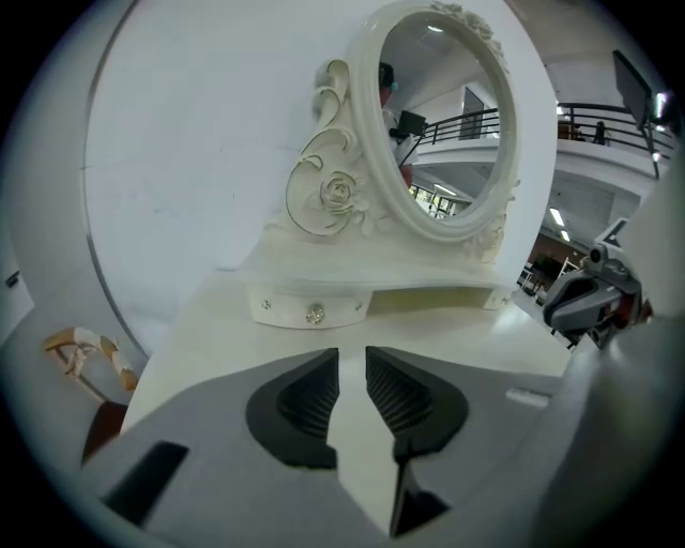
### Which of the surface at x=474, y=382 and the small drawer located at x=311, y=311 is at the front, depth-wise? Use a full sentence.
Looking at the surface at x=474, y=382 and the small drawer located at x=311, y=311, the camera sits closer to the surface at x=474, y=382.

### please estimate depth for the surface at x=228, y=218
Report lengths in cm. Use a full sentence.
Seen from the camera, the surface at x=228, y=218 lies at a depth of 27.8 cm.

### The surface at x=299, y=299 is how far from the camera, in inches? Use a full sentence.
The surface at x=299, y=299 lies at roughly 8.5 in from the camera.

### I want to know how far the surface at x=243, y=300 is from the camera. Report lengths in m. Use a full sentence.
In this image, the depth of the surface at x=243, y=300 is roughly 0.267 m.

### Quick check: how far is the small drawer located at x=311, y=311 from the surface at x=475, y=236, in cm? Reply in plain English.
Straight-line distance, the small drawer located at x=311, y=311 to the surface at x=475, y=236: 52.2 cm.

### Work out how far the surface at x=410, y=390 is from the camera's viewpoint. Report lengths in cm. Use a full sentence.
From the lens, the surface at x=410, y=390 is about 5.8 cm away.

